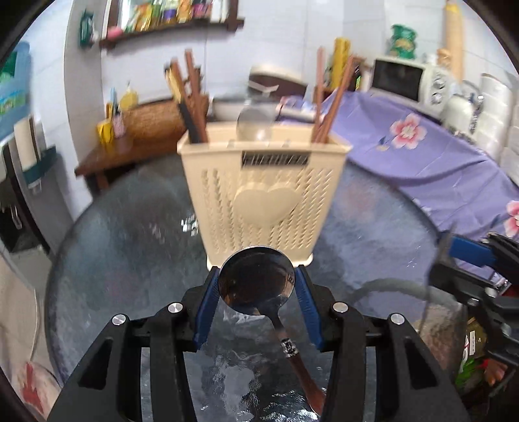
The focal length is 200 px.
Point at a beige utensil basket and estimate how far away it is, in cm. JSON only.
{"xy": [265, 194], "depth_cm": 16.8}
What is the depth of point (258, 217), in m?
0.185
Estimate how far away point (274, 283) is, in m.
0.117
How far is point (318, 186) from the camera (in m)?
0.170
